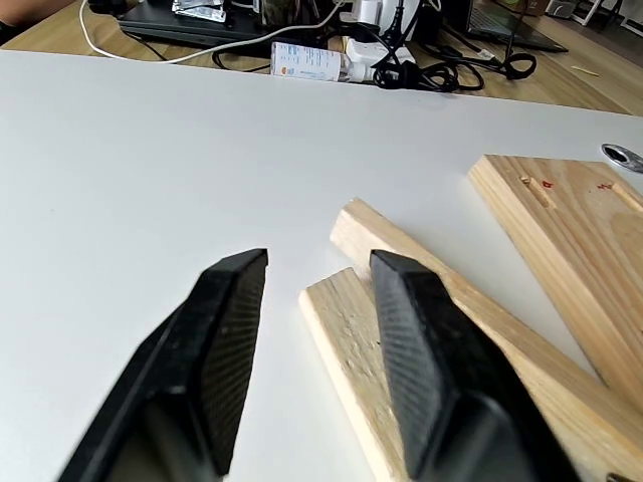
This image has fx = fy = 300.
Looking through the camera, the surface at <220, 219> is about 22.9 centimeters away.
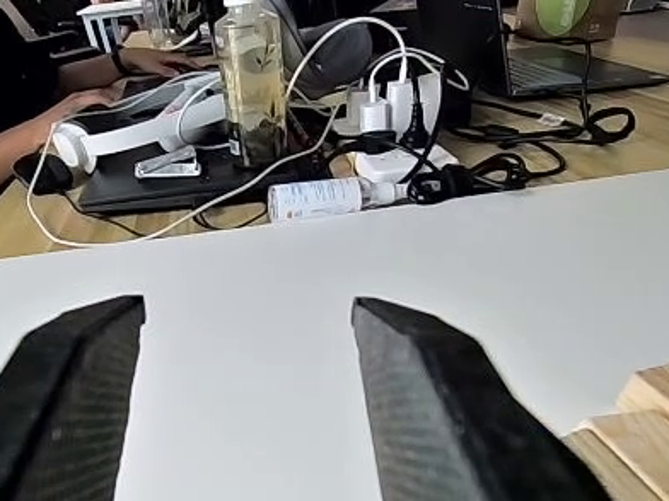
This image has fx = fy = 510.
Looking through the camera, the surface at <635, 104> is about 83.1 centimeters away.
